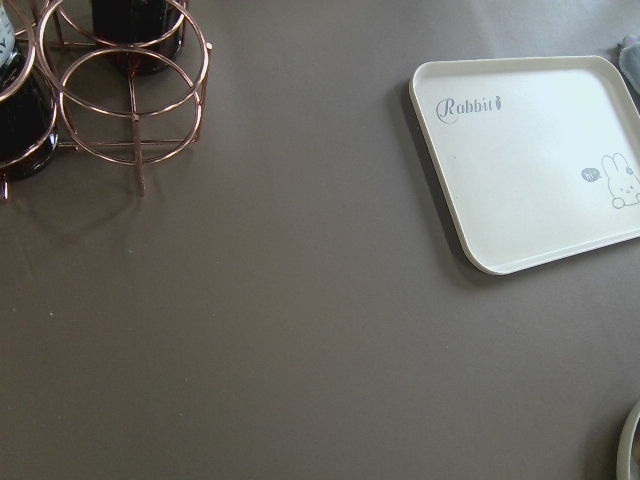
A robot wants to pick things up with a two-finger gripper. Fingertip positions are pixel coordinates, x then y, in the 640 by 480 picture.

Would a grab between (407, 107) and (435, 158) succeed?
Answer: No

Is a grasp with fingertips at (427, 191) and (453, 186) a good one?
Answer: Yes

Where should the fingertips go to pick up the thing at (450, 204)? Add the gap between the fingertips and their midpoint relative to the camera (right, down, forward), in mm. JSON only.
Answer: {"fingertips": [[422, 170], [444, 167]], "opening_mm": 26, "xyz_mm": [107, -70, 441]}

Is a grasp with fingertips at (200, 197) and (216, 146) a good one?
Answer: No

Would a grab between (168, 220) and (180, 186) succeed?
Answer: No

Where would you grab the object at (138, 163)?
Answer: [[145, 183], [157, 151]]

